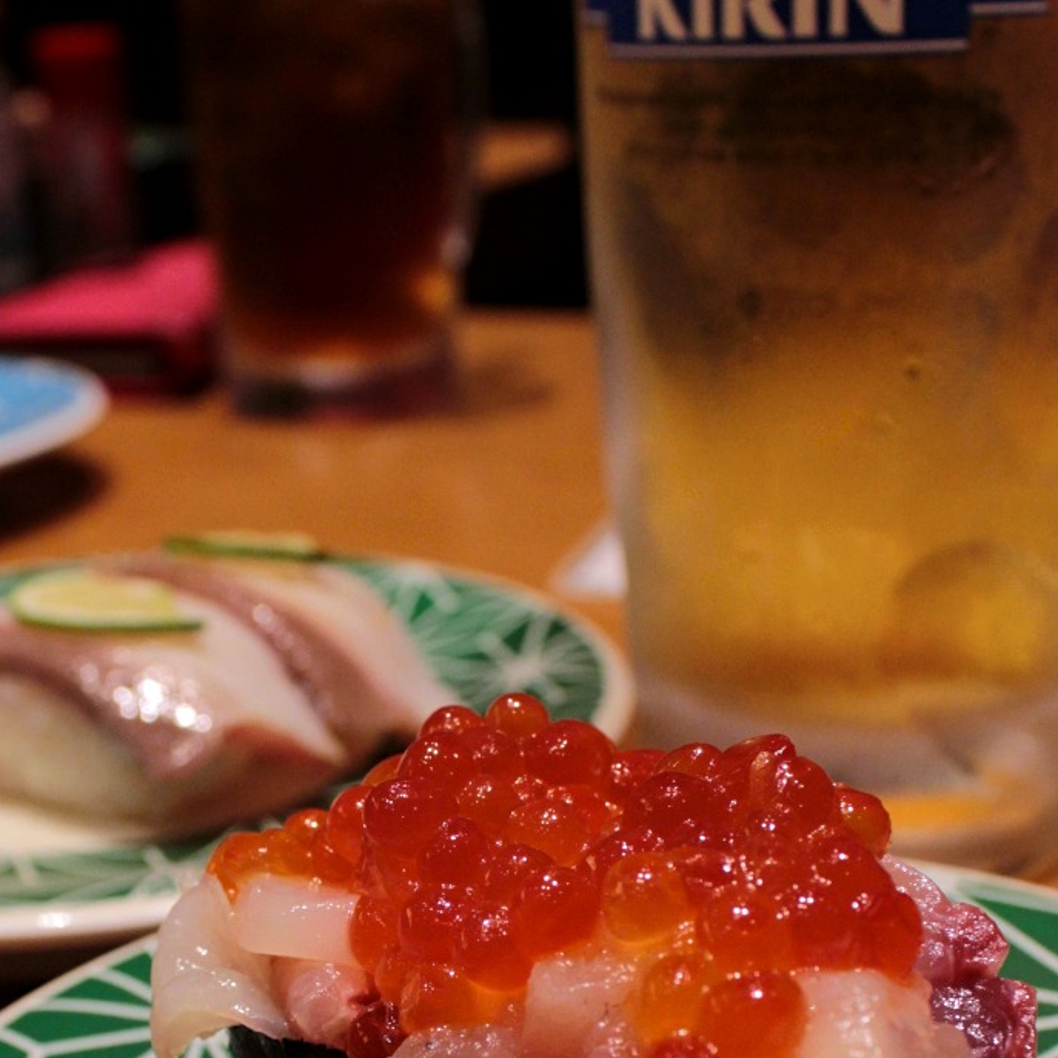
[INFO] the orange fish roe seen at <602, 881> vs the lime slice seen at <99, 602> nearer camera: the orange fish roe
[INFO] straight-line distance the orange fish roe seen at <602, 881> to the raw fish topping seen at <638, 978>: 0.9 centimetres
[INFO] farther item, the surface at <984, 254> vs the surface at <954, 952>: the surface at <984, 254>
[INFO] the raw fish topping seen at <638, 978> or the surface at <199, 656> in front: the raw fish topping seen at <638, 978>
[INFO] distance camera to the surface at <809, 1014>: 21.8 centimetres
